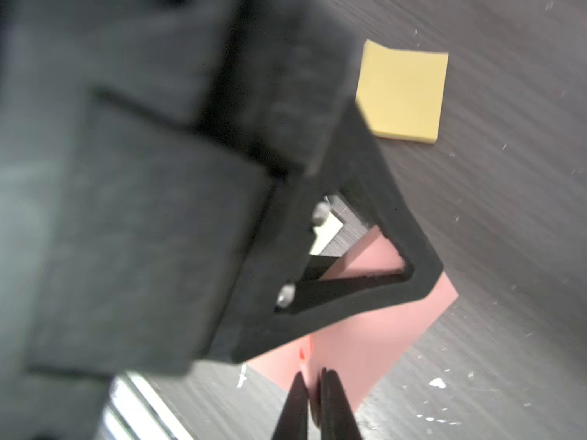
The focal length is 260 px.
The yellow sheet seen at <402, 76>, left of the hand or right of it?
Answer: right
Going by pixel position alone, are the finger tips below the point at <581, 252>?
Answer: yes
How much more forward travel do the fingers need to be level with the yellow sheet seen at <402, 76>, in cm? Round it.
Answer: 21
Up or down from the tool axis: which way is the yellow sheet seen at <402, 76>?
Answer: up
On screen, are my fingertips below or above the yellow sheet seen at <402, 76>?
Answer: below
